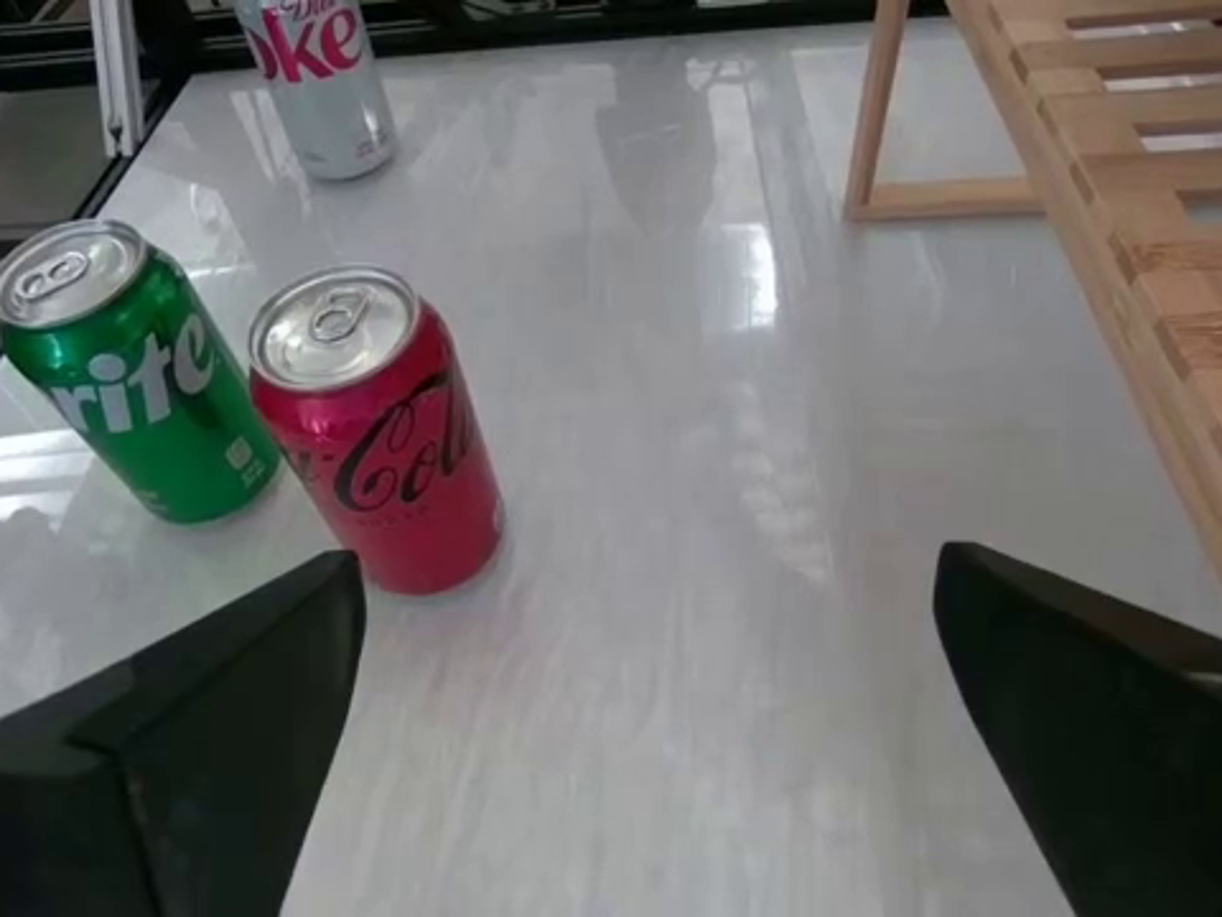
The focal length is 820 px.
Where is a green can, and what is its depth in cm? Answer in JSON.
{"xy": [110, 340], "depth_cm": 28.0}
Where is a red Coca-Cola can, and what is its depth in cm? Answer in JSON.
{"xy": [360, 396], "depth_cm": 24.2}
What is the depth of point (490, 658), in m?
0.315
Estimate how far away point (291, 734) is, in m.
0.086
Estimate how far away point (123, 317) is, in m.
0.280
